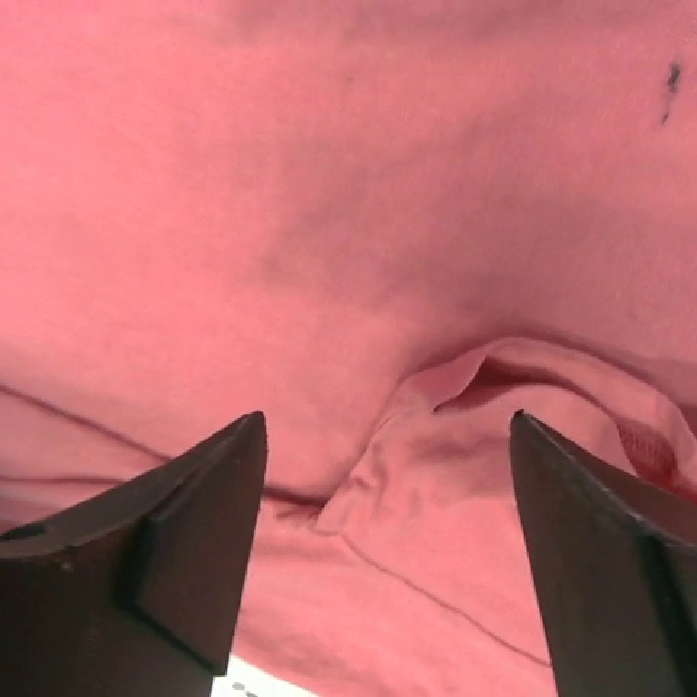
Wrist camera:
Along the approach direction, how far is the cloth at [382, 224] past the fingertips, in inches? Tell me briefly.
The axial distance from the jaws to the cloth at [382, 224] is 2.2 inches.
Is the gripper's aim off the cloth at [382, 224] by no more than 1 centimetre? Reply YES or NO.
NO.
